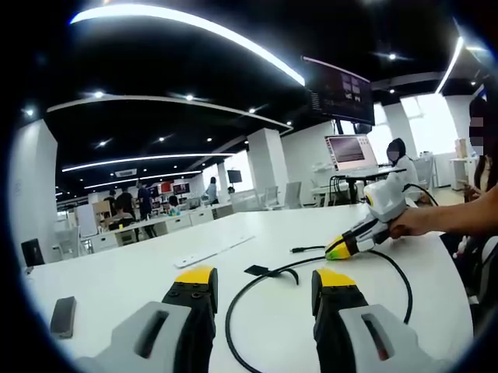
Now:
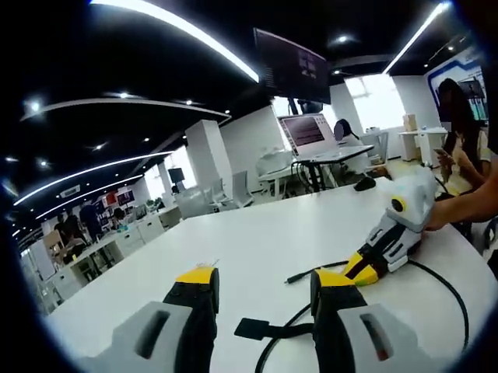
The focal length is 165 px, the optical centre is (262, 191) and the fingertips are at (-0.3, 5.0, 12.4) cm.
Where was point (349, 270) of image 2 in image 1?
[330, 246]
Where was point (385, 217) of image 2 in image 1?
[369, 214]
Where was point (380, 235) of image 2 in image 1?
[360, 225]
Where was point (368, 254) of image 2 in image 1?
[347, 236]
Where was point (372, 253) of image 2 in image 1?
[349, 236]
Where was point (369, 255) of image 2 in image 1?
[347, 236]
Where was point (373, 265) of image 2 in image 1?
[347, 244]
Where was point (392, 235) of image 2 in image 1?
[368, 226]
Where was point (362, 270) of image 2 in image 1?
[337, 246]
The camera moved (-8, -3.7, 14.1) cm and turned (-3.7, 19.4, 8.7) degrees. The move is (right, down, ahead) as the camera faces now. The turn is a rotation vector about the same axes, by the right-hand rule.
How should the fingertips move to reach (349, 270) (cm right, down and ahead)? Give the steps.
In image 1: (330, 246)
Lens distortion: too large to triangulate
Depth by eye ≈ 19.7 cm
Right of the camera ≈ 12.9 cm
Down from the camera ≈ 11.6 cm
From the fingertips = (right, down, depth) - fingertips = (12.9, 11.6, 19.7) - (-0.3, 5.0, 12.4) = (13.2, 6.6, 7.3) cm
Between the fingers? no
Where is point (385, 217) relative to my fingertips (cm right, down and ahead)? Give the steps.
In image 1: (369, 214)
Lens distortion: too large to triangulate
Depth by eye ≈ 21.0 cm
Right of the camera ≈ 20.1 cm
Down from the camera ≈ 4.3 cm
From the fingertips = (right, down, depth) - fingertips = (20.1, 4.3, 21.0) - (-0.3, 5.0, 12.4) = (20.4, -0.7, 8.6) cm
Between the fingers? no
